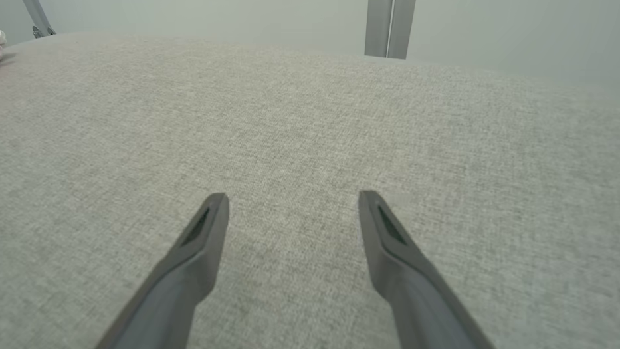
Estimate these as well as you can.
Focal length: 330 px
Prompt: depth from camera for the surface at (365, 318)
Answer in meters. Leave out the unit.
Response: 0.095

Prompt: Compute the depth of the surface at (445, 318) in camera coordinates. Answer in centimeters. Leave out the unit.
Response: 6.7

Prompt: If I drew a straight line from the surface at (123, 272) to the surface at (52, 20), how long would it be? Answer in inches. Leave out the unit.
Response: 44.5

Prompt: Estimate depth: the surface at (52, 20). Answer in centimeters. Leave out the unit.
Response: 87.0

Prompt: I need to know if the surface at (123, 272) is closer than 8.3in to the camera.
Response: yes

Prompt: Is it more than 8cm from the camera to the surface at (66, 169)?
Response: yes

